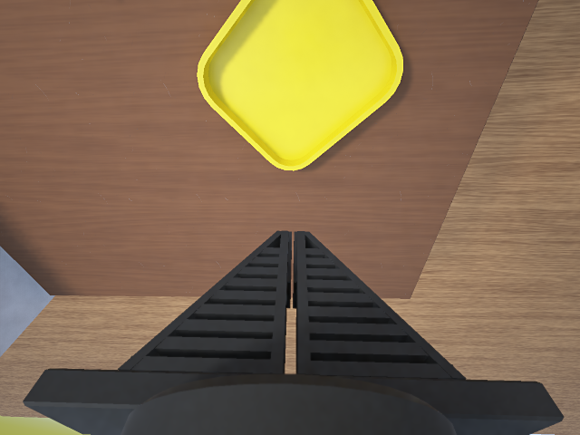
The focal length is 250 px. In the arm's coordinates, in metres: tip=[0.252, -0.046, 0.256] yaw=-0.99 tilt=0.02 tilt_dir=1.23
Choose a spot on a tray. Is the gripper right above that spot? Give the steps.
Tray: at (299, 73)
Spot straight below the gripper: (298, 83)
Error right in the image ≈ 0.000 m
Error up in the image ≈ 0.011 m
Image right, in the arm's axes = (cos(yaw), sin(yaw)) = (cos(-0.99), sin(-0.99)) = (0.549, -0.836)
Image up, in the arm's axes = (-sin(yaw), cos(yaw)) = (0.836, 0.549)
Move = error right × image right + error up × image up = 0.000 × (0.549, -0.836) + 0.011 × (0.836, 0.549) = (0.009, 0.006) m
New position = tip + move = (0.252, -0.046) + (0.009, 0.006) = (0.261, -0.040) m
Length of the move = √(0.009² + 0.006²) = 0.011 m
Lined up (within 0.02 m)? 0.011 < 0.02, so yes
